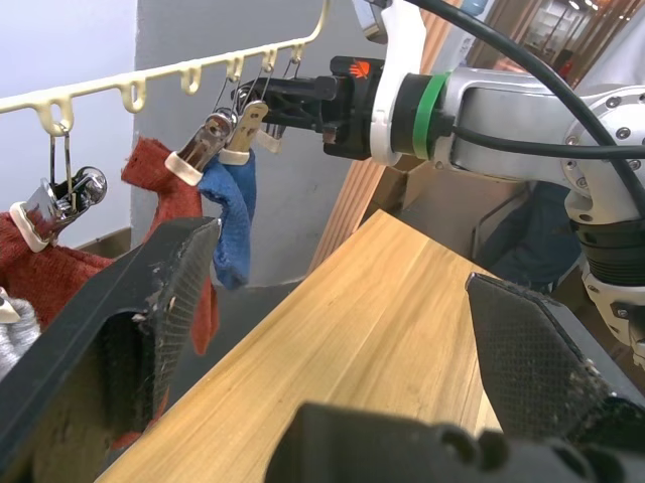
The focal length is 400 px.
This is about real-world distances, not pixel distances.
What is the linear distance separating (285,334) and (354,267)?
15.4 centimetres

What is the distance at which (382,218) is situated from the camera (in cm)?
67.7

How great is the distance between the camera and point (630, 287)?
22.8 cm

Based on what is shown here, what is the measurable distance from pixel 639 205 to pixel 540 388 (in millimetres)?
177

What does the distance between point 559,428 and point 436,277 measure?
51.4 cm

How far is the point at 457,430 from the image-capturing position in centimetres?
4.8

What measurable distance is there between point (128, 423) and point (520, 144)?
0.679ft

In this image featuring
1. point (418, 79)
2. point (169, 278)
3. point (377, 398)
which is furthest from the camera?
point (377, 398)

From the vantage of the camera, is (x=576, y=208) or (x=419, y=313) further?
(x=419, y=313)

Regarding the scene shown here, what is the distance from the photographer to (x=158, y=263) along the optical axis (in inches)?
2.75

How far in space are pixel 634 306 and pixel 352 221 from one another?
15.52 inches

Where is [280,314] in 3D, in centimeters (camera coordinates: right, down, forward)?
(-5.1, 9.0, 49.6)

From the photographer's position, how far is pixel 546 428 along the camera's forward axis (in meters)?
0.071

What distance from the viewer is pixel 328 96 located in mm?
226

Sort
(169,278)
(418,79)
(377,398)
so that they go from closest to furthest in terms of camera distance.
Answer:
(169,278)
(418,79)
(377,398)

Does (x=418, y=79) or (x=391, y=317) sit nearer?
(x=418, y=79)

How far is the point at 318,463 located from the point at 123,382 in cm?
4.0

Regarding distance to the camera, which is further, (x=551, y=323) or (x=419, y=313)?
(x=419, y=313)

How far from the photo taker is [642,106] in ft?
0.599

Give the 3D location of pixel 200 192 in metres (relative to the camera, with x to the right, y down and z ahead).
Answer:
(-0.066, -0.027, 0.216)

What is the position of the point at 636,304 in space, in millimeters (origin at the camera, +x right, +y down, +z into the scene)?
(186, 37, 232)

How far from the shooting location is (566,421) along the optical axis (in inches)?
2.63

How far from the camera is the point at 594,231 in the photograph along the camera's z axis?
22.6 cm
